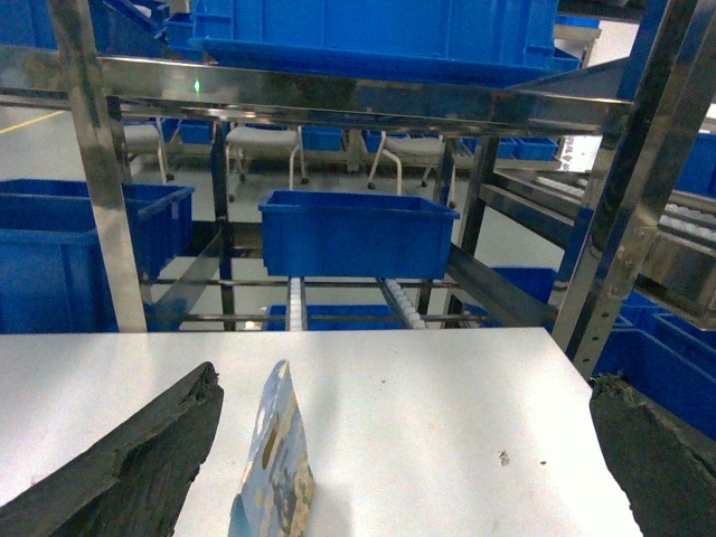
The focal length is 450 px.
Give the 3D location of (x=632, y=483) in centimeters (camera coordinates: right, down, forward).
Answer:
(5.2, 4.1, 8.8)

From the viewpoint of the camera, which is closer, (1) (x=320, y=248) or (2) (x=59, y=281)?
(2) (x=59, y=281)

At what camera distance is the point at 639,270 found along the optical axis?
70.0 cm

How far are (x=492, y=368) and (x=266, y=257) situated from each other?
620 millimetres

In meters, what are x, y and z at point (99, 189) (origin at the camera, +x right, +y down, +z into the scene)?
(-0.314, -0.103, 0.517)

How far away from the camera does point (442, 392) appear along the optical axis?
56.0cm

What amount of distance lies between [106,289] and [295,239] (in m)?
0.43

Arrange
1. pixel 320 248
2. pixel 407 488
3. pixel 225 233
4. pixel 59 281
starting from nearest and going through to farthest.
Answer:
1. pixel 407 488
2. pixel 59 281
3. pixel 320 248
4. pixel 225 233

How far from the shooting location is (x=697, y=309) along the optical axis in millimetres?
631

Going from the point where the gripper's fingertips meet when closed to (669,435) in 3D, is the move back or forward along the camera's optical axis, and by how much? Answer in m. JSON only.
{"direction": "back", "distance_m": 0.023}

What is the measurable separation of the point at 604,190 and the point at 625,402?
60.4 centimetres

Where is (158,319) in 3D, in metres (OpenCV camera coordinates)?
(-0.307, 0.061, 0.650)

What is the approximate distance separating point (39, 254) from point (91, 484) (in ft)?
2.30

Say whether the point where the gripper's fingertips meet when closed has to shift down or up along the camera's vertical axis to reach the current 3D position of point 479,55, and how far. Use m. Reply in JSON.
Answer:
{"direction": "up", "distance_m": 0.275}

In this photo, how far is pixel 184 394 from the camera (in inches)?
3.32

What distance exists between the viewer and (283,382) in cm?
33.2

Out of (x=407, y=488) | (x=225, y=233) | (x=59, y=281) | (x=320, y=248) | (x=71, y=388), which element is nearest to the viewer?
(x=407, y=488)

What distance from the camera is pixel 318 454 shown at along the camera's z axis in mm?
460

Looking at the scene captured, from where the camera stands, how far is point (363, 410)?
523mm

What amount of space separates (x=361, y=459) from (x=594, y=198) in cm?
47.0

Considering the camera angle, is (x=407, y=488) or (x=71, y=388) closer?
(x=407, y=488)

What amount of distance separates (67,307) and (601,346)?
862mm

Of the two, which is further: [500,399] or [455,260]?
[455,260]

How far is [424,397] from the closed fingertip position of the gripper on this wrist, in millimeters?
469

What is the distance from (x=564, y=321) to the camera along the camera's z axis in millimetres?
712

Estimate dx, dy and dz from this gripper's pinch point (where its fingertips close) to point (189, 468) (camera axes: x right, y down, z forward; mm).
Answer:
(-45, 15, -13)

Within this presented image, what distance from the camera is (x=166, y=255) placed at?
3.365ft
